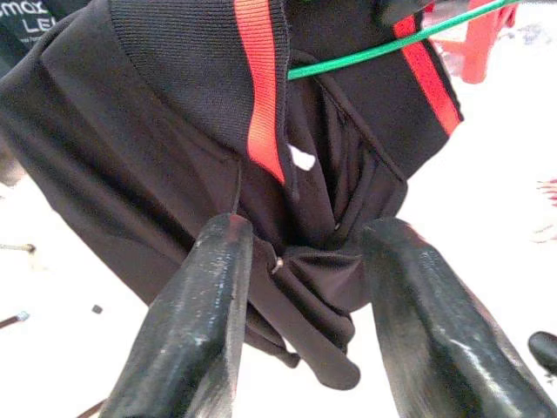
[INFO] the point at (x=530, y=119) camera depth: 95.1cm
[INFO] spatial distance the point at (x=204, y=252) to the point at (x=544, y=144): 111.5cm
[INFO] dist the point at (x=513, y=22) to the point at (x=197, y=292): 140.0cm
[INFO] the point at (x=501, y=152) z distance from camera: 93.1cm
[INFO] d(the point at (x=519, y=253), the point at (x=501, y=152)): 27.8cm
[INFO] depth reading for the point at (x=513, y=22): 109.2cm
